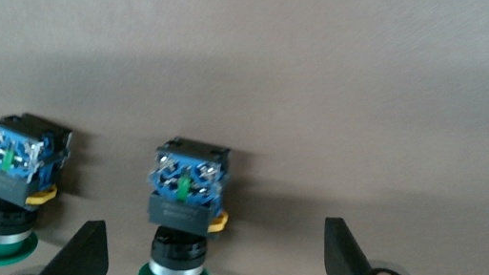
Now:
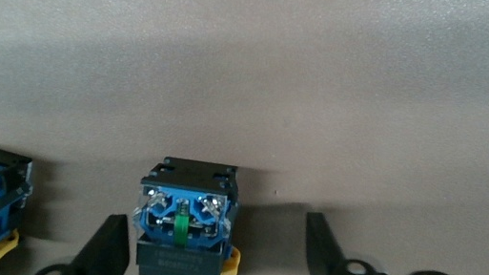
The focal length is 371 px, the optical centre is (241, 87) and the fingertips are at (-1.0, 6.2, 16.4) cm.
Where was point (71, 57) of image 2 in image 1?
[111, 54]
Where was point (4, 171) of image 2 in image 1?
[53, 136]
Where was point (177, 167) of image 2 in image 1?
[184, 144]
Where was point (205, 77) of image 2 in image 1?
[212, 78]
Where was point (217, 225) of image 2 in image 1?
[210, 187]
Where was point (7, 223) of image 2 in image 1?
[49, 178]
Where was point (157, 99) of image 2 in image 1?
[173, 92]
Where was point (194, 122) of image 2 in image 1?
[201, 111]
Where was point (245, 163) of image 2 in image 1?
[237, 146]
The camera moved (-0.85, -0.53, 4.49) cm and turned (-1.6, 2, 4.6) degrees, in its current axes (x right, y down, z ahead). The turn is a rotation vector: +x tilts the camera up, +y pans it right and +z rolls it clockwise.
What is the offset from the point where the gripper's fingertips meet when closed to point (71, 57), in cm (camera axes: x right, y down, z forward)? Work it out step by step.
Match in image 1: (111, 54)
Lens distortion: small
Corrected for the turn = (111, 54) rotated by (1.6, -2, -4.6) degrees = (93, 54)
Parallax in x = 93 − 71 = 22 px
Pixels from centre = 93 − 241 = -148 px
Depth = (focal length × move right − pixels from centre × move ahead) / parallax = (371 × (-0.85) − (-148) × 4.49) / 22 = (-315.35 − (-664.52)) / 22 = 349.17 / 22 = 15.9 cm
Right of the camera = (x − centre x) × depth / focal length = (71 − 241) × 15.9 / 371 = -7.3 cm
Down from the camera = (y − centre y) × depth / focal length = (57 − 87) × 15.9 / 371 = -1.3 cm
From the fingertips = (right, down, depth) − fingertips = (-7.3, -1.3, 15.9) − (-1.0, 6.2, 16.4) = (-6.3, -7.5, -0.5) cm
Between the fingers? no
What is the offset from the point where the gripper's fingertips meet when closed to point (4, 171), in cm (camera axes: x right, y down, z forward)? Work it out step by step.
Match in image 1: (53, 136)
Lens distortion: small
Corrected for the turn = (53, 136) rotated by (1.6, -2, -4.6) degrees = (41, 142)
Parallax in x = 41 − 4 = 37 px
Pixels from centre = 41 − 241 = -200 px
Depth = (focal length × move right − pixels from centre × move ahead) / parallax = (371 × (-0.85) − (-200) × 4.49) / 37 = (-315.35 − (-898)) / 37 = 582.65 / 37 = 15.7 cm
Right of the camera = (x − centre x) × depth / focal length = (4 − 241) × 15.7 / 371 = -10.0 cm
Down from the camera = (y − centre y) × depth / focal length = (171 − 87) × 15.7 / 371 = 3.6 cm
From the fingertips = (right, down, depth) − fingertips = (-10.0, 3.6, 15.7) − (-1.0, 6.2, 16.4) = (-9.0, -2.6, -0.7) cm
Between the fingers? no
